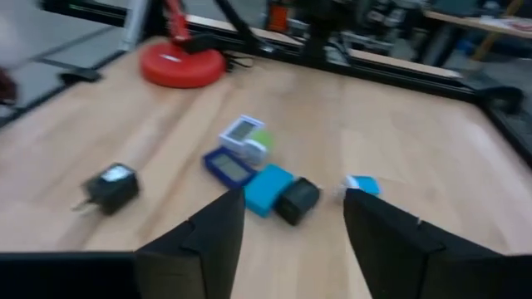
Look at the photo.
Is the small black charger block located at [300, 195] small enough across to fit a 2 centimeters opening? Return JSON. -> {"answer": false}
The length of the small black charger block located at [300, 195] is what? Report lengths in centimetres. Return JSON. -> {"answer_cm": 4.7}
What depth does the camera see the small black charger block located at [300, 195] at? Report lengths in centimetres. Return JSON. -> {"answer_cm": 27.1}
